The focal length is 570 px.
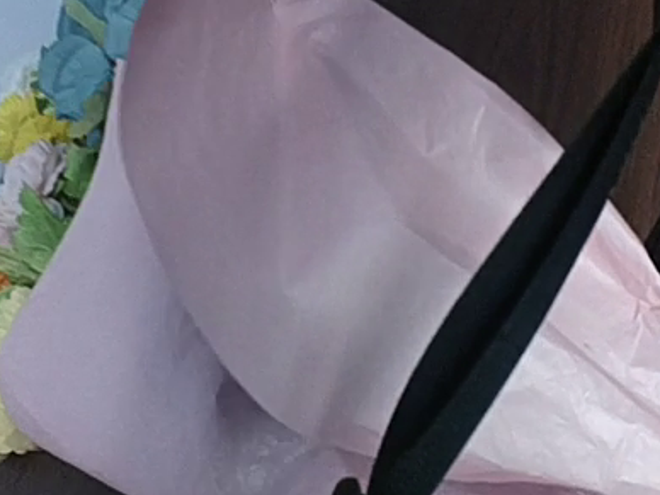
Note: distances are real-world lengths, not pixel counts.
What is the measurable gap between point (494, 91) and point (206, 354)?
155 mm

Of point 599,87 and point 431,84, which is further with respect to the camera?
point 599,87

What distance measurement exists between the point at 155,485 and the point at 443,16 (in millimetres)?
294

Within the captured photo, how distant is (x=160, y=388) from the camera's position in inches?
8.90

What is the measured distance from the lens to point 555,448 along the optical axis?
0.496 feet

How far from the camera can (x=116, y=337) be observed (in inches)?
9.57

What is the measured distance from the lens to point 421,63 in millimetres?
225

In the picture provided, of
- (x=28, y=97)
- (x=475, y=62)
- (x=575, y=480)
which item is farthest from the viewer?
(x=28, y=97)

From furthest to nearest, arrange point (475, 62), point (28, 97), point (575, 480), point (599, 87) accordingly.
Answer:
point (28, 97)
point (475, 62)
point (599, 87)
point (575, 480)

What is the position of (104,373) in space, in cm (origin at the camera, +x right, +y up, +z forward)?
(-10.1, -5.7, 24.1)

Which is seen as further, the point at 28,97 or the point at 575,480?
the point at 28,97

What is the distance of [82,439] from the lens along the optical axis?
241mm

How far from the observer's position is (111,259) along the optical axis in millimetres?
257

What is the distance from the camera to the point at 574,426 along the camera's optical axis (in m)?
0.15

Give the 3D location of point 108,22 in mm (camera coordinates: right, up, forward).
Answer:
(-118, 115, 268)

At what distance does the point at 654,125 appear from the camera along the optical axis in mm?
244

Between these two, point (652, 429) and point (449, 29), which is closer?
point (652, 429)

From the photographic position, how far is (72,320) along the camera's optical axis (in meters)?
0.26

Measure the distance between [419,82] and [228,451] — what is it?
0.16 m

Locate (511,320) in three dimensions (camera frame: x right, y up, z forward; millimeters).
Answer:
(28, -12, 86)

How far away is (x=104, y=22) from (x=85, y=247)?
117 mm

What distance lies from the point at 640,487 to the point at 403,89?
169mm

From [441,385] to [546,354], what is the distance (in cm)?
9.1
